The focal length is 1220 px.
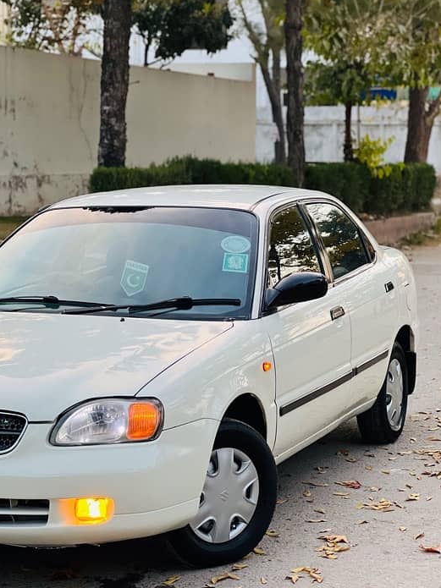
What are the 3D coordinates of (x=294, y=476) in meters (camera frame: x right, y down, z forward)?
(0.42, 1.03, 6.89)

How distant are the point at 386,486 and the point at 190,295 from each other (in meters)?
1.72

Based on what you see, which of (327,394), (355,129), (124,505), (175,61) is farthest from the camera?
(175,61)

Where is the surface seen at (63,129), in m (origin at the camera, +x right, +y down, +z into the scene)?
(-2.78, -2.93, 21.69)

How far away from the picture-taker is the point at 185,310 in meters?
5.69

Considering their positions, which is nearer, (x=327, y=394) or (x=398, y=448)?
(x=327, y=394)

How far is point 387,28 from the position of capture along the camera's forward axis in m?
21.7

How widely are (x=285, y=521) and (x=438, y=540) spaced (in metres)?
0.76

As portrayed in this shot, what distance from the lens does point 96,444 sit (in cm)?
473

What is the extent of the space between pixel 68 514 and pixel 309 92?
24014 millimetres

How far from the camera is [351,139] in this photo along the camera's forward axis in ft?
75.0

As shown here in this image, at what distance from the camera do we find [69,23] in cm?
3324

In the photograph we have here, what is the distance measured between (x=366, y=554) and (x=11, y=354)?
1828mm

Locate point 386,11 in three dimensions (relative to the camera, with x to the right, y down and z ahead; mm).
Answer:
(3093, -5271, 22738)

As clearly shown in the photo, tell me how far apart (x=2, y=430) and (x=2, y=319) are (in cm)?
107

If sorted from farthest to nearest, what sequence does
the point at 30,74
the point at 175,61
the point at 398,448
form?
the point at 175,61 → the point at 30,74 → the point at 398,448

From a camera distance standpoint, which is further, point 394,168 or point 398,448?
point 394,168

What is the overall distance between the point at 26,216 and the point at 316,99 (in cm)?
783

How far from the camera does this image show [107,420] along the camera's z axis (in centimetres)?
478

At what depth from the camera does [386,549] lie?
18.3 feet

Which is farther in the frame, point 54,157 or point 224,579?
point 54,157

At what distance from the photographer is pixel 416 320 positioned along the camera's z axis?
26.5 feet

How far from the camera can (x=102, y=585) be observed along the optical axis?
510cm
